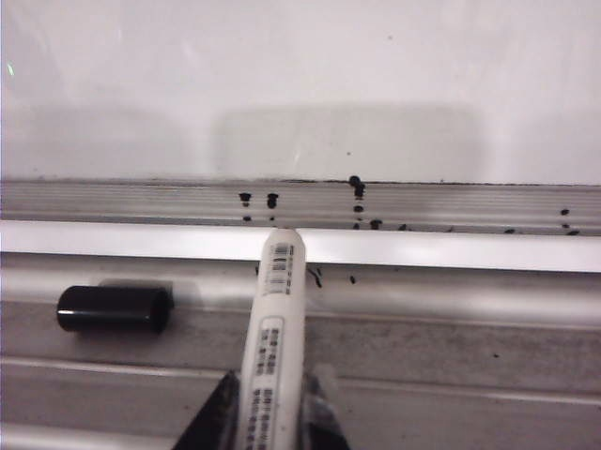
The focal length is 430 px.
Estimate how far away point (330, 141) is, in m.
0.128
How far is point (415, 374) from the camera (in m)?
0.123
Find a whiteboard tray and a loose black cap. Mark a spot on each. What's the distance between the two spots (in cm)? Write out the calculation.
Whiteboard tray: pixel (451, 247), depth ≈ 14.1 cm
Loose black cap: pixel (115, 307), depth ≈ 13.8 cm
Difference across the image ≈ 11.0 cm
Depth difference = 14.1 − 13.8 = 0.3 cm
Distance = √(difference across the image² + depth difference²) = √(11.0² + 0.3²) = 11.0 cm
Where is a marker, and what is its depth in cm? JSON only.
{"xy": [270, 348], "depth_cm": 9.8}
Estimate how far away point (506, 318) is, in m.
0.136
